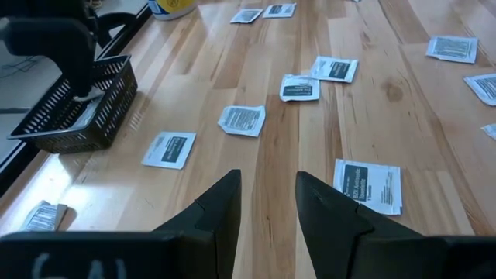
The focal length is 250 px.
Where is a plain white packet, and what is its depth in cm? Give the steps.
Location: (300, 86)
Edge pixels: (280, 87), (319, 87)
Size in the image = 319 - 280 = 39 px
True size ≈ 5.1 cm
Depth = focal length * true size / size in the image = 250 * 5.1 / 39 = 32.7 cm
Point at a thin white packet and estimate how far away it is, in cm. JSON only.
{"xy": [453, 49], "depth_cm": 32.9}
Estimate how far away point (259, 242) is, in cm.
22.1
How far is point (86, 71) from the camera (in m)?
0.311
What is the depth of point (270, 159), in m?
0.276
